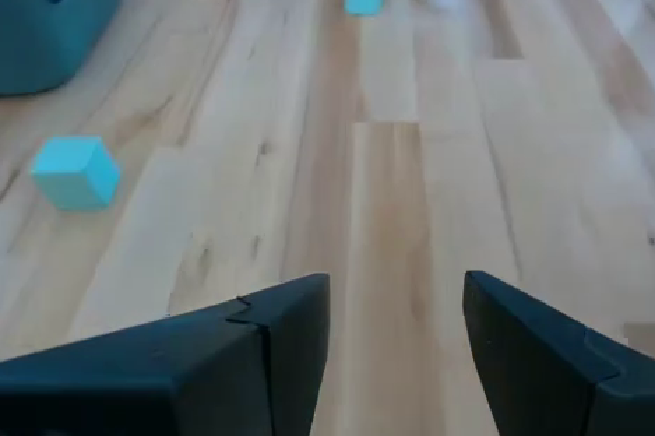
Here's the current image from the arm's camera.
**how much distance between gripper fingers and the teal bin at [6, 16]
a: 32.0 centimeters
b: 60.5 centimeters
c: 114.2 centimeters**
a

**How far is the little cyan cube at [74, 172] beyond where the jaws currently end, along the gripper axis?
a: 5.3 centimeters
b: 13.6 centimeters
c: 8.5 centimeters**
b

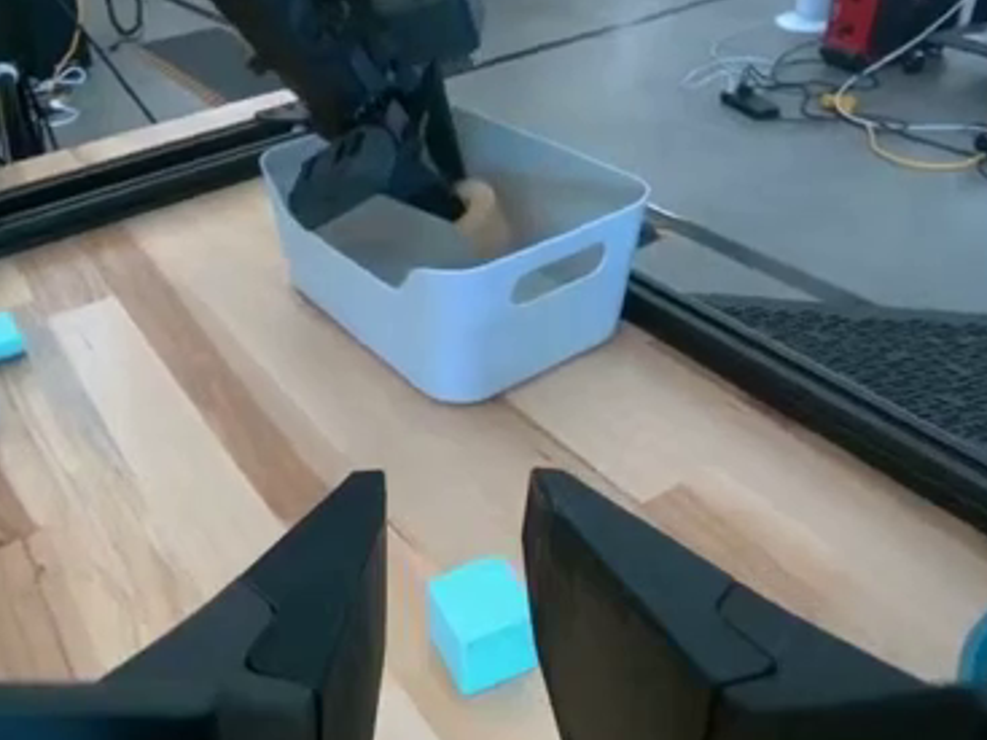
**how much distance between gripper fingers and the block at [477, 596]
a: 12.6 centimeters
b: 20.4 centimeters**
b

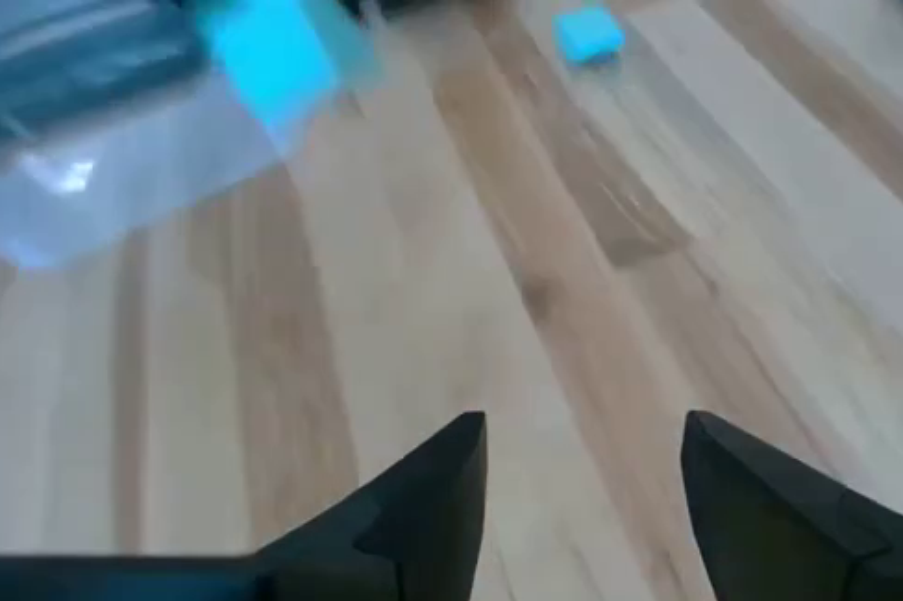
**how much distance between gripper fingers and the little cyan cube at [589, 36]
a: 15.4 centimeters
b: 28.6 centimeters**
b

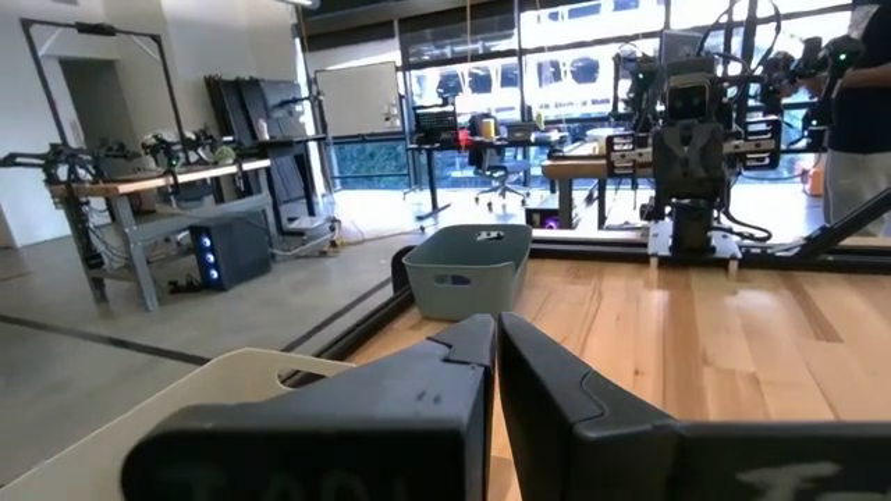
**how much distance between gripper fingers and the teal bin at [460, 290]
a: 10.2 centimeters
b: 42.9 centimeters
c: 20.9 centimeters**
b

